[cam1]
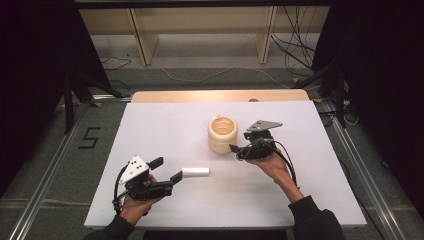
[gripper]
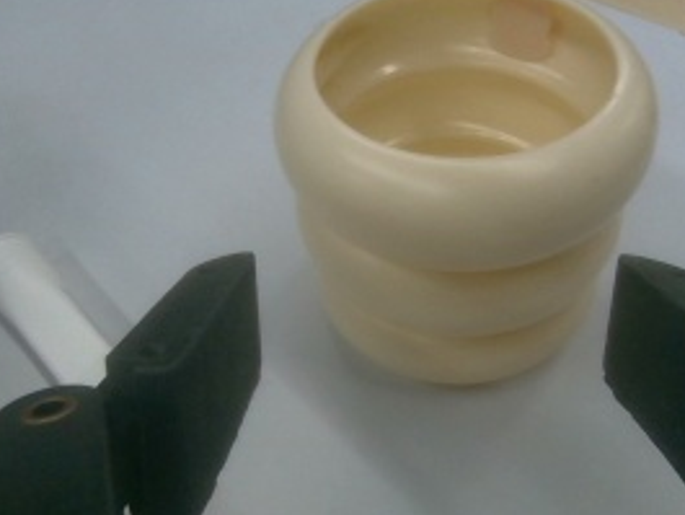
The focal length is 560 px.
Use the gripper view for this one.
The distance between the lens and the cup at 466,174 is 12.3 cm.
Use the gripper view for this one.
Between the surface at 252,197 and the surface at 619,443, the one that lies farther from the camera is the surface at 252,197.
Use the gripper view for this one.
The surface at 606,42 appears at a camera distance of 14.9 cm.
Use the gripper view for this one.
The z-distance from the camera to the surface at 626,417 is 18.2 cm.
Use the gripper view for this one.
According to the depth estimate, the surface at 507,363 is 18.1 cm from the camera.
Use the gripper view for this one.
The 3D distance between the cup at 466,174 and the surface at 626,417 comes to 11.5 cm.
